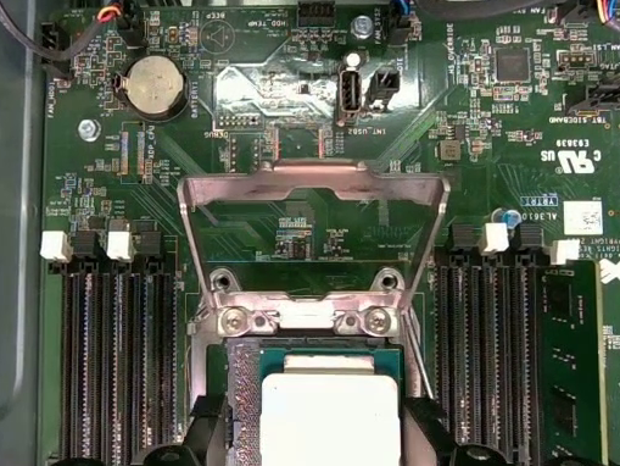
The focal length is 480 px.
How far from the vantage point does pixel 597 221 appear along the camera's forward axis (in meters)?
0.167

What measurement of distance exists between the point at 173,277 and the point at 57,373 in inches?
1.98

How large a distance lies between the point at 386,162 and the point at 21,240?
4.89 inches

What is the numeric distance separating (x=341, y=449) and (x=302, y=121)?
4.13 inches

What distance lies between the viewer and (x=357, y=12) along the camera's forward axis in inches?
6.58

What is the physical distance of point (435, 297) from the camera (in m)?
0.163

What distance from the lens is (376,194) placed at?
0.164 m

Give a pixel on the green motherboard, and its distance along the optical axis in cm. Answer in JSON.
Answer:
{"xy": [481, 118], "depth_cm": 16.7}

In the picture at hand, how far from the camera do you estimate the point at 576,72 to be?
0.554 ft

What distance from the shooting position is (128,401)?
157 mm

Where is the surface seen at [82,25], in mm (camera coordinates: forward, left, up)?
(164, 80, 73)

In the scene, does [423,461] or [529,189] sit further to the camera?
[529,189]

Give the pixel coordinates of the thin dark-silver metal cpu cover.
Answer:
(311,184)

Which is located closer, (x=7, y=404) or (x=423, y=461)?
(x=423, y=461)

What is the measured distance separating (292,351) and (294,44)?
104 millimetres

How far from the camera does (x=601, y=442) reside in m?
0.132

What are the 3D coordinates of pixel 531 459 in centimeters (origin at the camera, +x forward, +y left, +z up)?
(16.1, -7.2, -7.4)

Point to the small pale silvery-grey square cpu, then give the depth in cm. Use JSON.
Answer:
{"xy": [328, 443], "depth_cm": 14.3}

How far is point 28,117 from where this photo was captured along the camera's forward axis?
15.6 centimetres

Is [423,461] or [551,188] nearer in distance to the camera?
[423,461]
